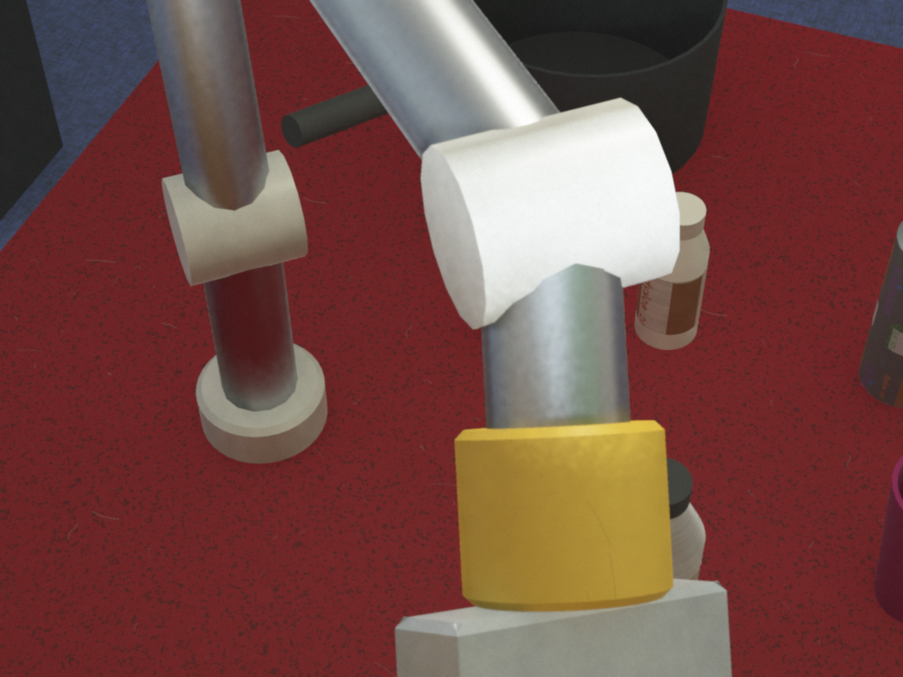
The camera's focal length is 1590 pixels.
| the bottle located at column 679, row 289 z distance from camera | 1021 millimetres |
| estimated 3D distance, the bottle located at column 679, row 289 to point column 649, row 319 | 38 millimetres |
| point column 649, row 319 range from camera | 1049 millimetres |
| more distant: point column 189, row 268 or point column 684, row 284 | Point column 684, row 284 |
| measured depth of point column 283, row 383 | 978 millimetres |
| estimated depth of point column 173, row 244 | 1134 millimetres |
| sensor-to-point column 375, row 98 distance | 1035 millimetres |
